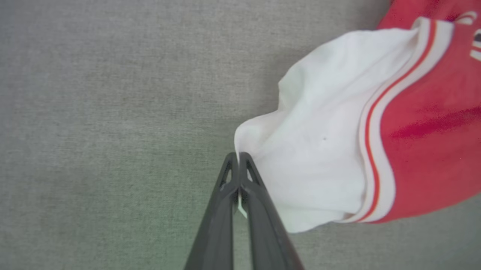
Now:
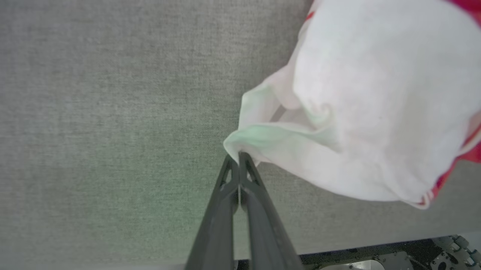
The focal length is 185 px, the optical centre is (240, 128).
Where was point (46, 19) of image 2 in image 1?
[55, 190]
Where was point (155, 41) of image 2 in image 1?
[143, 211]
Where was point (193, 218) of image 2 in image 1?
out of view
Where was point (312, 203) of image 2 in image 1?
out of view
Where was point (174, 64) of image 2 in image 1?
[157, 227]
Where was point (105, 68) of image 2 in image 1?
[101, 231]
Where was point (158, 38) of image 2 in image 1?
[145, 208]
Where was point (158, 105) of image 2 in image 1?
[142, 259]
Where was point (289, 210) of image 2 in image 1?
out of view
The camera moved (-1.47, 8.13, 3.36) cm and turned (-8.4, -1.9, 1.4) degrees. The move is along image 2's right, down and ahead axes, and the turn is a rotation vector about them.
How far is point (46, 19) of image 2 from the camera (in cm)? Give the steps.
In image 1: (55, 190)
Lens distortion: too large to triangulate
Estimated depth ≈ 8.7 cm
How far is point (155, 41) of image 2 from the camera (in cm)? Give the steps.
In image 1: (143, 211)
Lens distortion: small
Without the rotation = (143, 211) rotated by (8.4, 1.9, -1.4) degrees = (157, 181)
Shift in y = 181 - 41 = 140 px
Pixels from centre = 181 - 128 = 53 px
Depth = (focal length * move down - pixels from centre * move ahead) / shift = (185 * 8.13 - 53 * 3.36) / 140 = (1504.05 - 178.08) / 140 = 1325.97 / 140 = 9.5 cm
